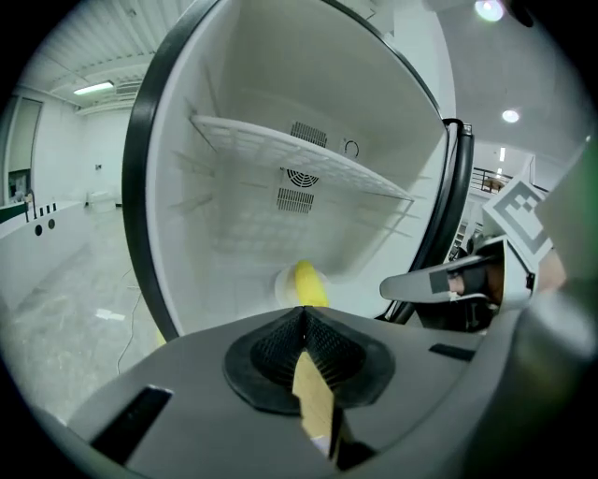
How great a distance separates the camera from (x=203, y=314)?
16.7 cm

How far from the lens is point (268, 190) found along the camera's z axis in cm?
28.9

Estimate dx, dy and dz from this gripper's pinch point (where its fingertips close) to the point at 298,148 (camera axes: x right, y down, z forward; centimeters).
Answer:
(-1.0, -14.6, 2.0)

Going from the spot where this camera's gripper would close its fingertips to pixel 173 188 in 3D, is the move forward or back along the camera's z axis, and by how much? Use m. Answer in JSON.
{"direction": "back", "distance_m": 0.028}

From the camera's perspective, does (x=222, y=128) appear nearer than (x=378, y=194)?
Yes

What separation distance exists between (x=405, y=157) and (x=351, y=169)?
20.3 centimetres

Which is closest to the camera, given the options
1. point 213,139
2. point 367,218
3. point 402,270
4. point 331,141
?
point 213,139

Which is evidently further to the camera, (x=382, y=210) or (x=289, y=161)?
(x=382, y=210)

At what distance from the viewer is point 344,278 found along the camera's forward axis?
38.4 centimetres

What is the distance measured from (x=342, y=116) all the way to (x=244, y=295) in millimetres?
441

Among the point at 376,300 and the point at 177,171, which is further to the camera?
the point at 376,300

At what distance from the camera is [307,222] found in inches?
14.01

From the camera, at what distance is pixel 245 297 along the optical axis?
0.242 m

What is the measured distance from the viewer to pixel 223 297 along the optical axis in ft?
0.738

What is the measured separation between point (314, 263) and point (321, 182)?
224 mm

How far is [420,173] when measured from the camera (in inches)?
8.65

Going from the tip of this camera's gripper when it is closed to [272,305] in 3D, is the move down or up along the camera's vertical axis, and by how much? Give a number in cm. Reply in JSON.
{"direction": "down", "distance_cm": 7.0}

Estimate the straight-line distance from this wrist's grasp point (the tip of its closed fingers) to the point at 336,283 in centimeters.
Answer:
27.1

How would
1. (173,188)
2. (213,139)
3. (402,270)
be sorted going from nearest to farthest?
(173,188), (213,139), (402,270)

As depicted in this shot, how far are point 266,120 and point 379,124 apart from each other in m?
0.248

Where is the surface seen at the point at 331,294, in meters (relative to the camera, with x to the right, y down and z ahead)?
(0.071, 0.130, 0.313)

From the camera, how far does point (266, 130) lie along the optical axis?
0.105 m

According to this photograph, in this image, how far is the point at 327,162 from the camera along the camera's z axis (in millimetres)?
161

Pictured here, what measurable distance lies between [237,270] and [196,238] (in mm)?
165

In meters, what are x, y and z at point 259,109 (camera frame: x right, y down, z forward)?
(-0.081, -0.252, 0.213)

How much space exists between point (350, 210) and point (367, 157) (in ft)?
0.511

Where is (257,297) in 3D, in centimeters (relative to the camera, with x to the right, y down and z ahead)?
(-8.3, 11.2, 25.2)
